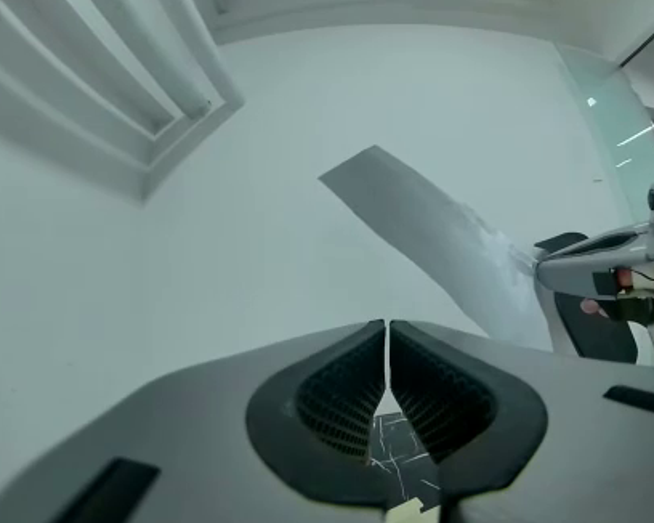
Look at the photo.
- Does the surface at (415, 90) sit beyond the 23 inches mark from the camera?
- yes
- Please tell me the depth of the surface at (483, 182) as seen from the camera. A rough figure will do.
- approx. 35 inches
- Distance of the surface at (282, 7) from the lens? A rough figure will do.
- approx. 47 inches
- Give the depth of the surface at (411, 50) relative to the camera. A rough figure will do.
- approx. 37 inches
